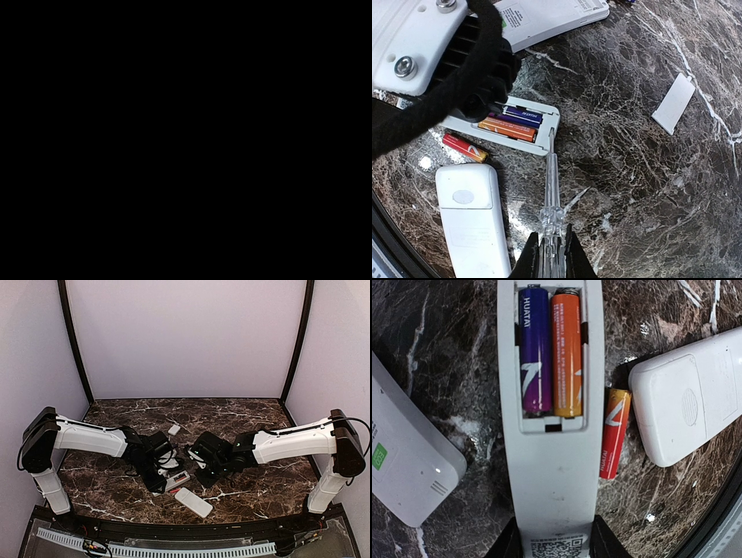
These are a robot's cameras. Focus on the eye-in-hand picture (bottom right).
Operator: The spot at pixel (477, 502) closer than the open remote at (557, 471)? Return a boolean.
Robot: False
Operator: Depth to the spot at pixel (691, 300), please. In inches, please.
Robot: About 3.3 in
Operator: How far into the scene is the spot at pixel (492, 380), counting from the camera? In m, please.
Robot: About 0.084 m
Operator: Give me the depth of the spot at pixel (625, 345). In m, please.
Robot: About 0.087 m
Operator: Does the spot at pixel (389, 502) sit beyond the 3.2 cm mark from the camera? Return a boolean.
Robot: True
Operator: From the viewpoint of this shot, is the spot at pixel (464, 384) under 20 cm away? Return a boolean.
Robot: True
